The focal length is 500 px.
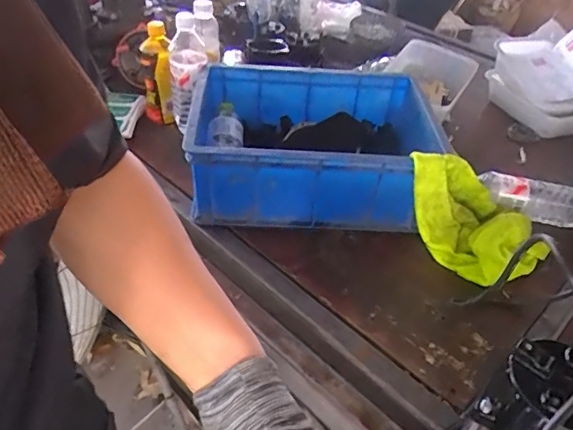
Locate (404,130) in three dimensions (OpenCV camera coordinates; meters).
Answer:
(0.220, -0.158, 0.929)

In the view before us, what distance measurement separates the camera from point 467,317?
2.262ft

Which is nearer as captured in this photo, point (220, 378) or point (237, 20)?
point (220, 378)

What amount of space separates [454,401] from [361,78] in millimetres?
586

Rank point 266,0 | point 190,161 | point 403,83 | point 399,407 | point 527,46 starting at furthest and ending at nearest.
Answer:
point 266,0 > point 527,46 > point 403,83 > point 190,161 > point 399,407

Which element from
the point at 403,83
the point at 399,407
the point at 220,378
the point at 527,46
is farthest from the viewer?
the point at 527,46

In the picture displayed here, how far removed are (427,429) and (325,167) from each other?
1.211 feet

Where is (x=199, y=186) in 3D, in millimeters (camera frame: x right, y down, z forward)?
(-131, -43, 748)

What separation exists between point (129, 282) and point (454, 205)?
0.52m

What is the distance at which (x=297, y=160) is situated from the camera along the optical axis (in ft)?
2.38

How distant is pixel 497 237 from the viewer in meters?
0.74

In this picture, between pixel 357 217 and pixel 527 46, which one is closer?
pixel 357 217

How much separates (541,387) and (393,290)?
337 mm

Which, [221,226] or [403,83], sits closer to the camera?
[221,226]

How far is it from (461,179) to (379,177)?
11.9 cm

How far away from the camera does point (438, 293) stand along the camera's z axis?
28.26 inches

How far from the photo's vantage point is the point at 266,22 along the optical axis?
129.7cm

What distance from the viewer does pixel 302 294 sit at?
0.70 metres

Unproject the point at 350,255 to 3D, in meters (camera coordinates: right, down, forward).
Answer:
(0.098, 0.062, 0.771)

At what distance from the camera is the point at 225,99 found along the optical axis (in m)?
0.94

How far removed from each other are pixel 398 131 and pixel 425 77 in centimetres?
18.6

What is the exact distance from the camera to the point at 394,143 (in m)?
0.94

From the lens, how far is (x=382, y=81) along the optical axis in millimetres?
952
